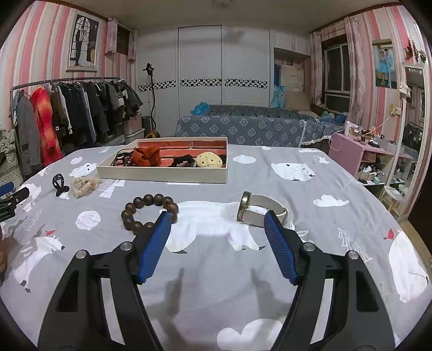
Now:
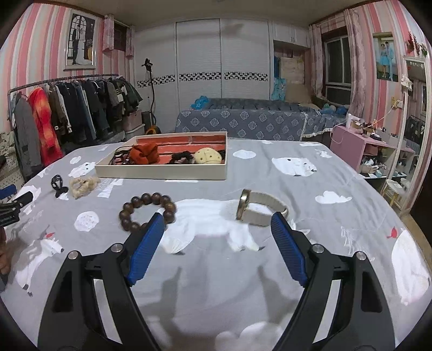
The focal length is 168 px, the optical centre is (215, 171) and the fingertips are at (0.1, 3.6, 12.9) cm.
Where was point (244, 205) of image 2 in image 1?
[245, 206]
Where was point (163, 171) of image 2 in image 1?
[165, 174]
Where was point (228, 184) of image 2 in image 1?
[229, 187]
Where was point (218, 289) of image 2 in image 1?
[219, 288]
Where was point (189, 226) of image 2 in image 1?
[191, 226]
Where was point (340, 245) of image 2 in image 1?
[337, 246]
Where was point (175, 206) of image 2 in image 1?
[177, 207]
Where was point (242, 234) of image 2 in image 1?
[242, 234]
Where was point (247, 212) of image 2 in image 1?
[248, 214]
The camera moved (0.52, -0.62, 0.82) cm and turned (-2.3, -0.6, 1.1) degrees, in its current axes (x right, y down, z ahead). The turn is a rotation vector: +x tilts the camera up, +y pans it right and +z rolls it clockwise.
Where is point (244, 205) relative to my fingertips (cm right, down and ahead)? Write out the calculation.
Match in image 1: (245, 206)
Lens distortion: small
Without the rotation = (245, 206) rotated by (2.3, 0.6, -1.1) degrees = (247, 198)
Parallax in y = 198 − 205 = -7 px, too small to triangulate
Depth by eye ≈ 21.7 cm
Right of the camera = (x − centre x) × depth / focal length = (244 − 215) × 21.7 / 168 = 3.7 cm
Down from the camera = (y − centre y) × depth / focal length = (205 − 171) × 21.7 / 168 = 4.4 cm
From the fingertips = (right, down, depth) − fingertips = (3.7, 4.4, 21.7) − (0.1, 3.6, 12.9) = (3.6, 0.8, 8.8) cm
Between the fingers? no
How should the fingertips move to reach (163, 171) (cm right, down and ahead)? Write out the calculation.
Match in image 1: (165, 174)
Lens distortion: small
Without the rotation = (165, 174) rotated by (2.3, 0.6, -1.1) degrees = (167, 168)
Parallax in x = 167 − 163 = 4 px, too small to triangulate
Depth by eye ≈ 33.4 cm
Right of the camera ≈ -10.8 cm
Down from the camera ≈ 0.0 cm
From the fingertips = (right, down, depth) − fingertips = (-10.8, 0.0, 33.4) − (0.1, 3.6, 12.9) = (-10.9, -3.6, 20.5) cm
Between the fingers? no
